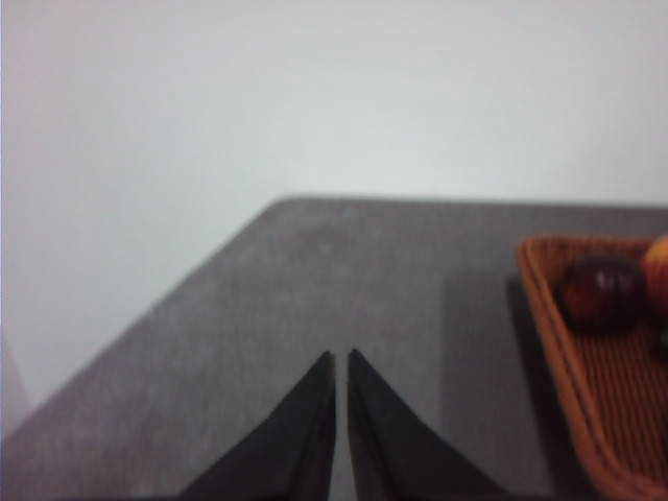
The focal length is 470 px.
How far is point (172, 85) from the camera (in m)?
0.738
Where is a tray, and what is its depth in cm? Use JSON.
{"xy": [611, 378], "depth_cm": 32.6}
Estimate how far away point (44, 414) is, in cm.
32.5
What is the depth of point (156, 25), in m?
0.705
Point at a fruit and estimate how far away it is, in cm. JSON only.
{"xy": [601, 291], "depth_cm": 34.7}
